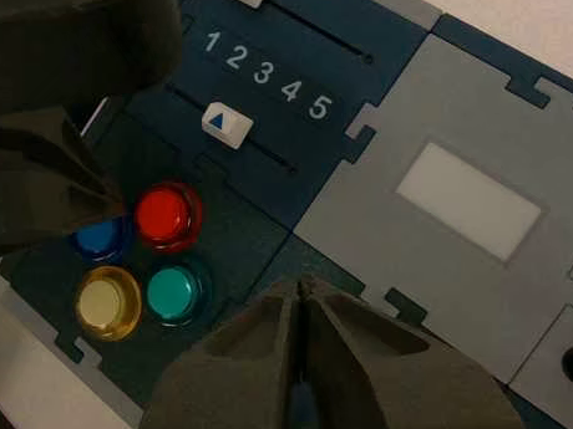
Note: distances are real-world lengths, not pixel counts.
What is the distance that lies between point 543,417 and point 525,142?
10.0 centimetres

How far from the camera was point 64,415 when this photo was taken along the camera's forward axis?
1.063 feet

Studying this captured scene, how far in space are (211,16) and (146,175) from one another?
0.077m

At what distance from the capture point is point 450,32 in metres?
0.211

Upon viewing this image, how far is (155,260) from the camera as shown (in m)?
0.230

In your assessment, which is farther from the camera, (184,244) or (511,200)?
(184,244)

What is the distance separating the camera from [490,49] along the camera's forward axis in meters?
0.208

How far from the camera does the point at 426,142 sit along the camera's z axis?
210mm

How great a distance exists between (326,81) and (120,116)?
0.096 metres

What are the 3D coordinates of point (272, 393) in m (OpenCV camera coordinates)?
(-0.002, 0.026, 0.077)

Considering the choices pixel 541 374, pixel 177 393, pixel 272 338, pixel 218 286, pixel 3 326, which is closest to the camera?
pixel 177 393

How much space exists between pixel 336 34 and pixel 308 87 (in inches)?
1.00

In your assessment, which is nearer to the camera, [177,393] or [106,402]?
[177,393]

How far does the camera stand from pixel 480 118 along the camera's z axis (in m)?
0.206

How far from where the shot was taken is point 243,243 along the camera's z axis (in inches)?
8.72

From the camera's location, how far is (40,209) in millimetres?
154

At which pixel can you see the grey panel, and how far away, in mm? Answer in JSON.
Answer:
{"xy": [478, 185], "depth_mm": 204}

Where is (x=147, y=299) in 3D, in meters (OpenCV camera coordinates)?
(-0.060, 0.037, 0.227)
